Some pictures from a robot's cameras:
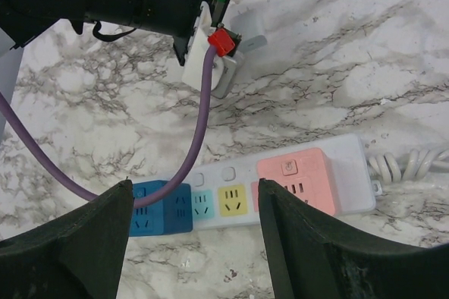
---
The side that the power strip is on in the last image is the right.
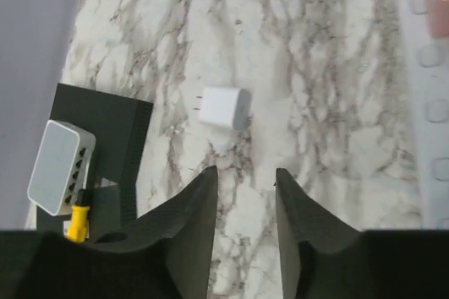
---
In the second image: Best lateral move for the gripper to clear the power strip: right.
